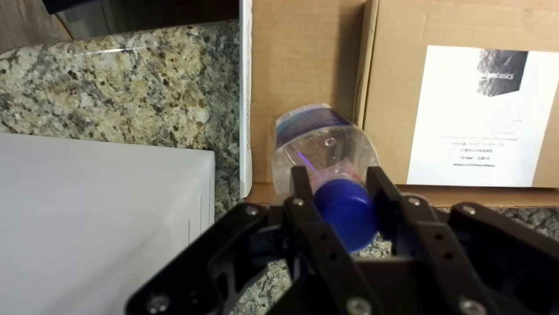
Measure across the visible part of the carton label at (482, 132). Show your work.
Real size ~ 12.7 cm
Edge pixels: (479, 185), (487, 49)
Size in the image = sqrt((487 - 479)**2 + (185 - 49)**2) = 136 px
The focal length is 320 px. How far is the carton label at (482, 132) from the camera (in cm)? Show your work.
Distance from the camera = focal length * real size / size in the image = 320 * 12.7 / 136 = 29.9 cm
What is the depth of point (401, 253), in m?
0.121
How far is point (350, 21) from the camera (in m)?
0.289
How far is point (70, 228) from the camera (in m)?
0.146
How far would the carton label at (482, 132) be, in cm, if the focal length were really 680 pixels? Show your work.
Distance from the camera = focal length * real size / size in the image = 680 * 12.7 / 136 = 63.5 cm
